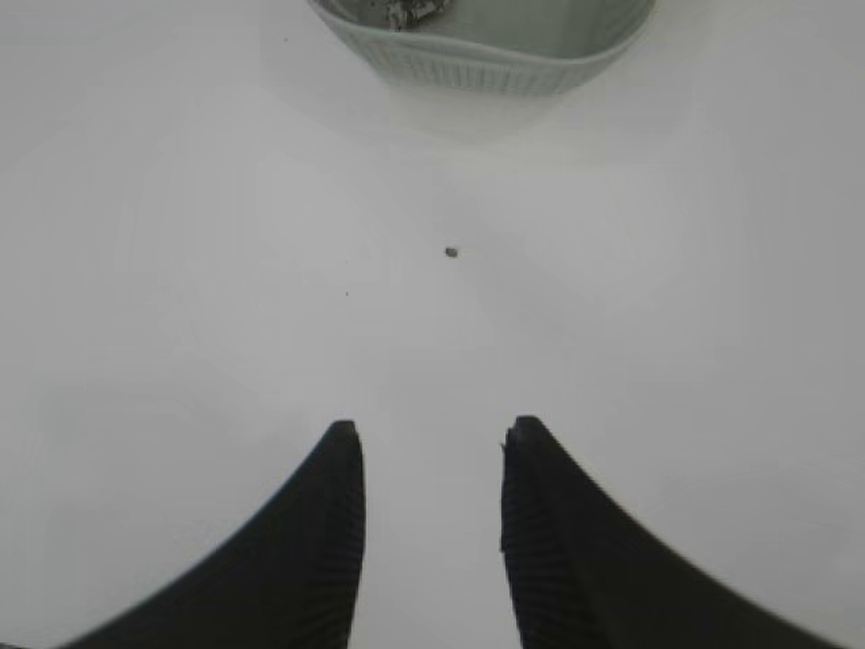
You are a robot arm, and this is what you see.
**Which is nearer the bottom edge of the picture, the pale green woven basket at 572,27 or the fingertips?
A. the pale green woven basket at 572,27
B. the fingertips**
B. the fingertips

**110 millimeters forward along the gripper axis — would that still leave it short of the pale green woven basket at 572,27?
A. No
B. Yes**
B. Yes

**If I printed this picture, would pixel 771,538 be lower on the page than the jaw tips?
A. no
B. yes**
B. yes

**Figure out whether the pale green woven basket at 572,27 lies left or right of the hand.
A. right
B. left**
A. right

